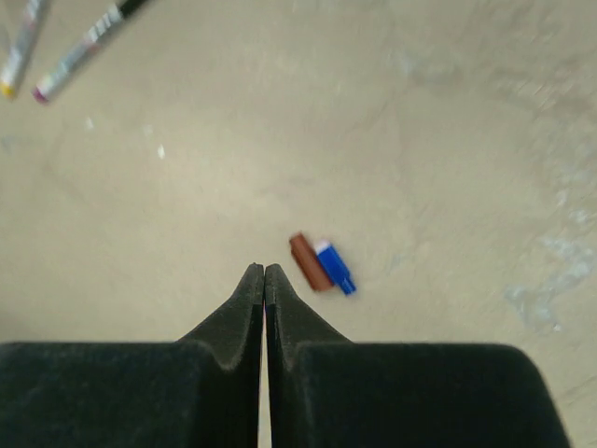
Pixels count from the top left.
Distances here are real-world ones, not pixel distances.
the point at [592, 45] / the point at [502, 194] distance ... 10.3 centimeters
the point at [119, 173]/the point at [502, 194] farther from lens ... The point at [119, 173]
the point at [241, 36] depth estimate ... 29.5 centimeters
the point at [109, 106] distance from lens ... 31.2 centimeters
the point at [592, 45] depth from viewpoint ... 25.4 centimeters
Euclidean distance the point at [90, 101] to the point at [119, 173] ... 6.8 centimeters
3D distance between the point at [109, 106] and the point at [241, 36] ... 11.8 centimeters
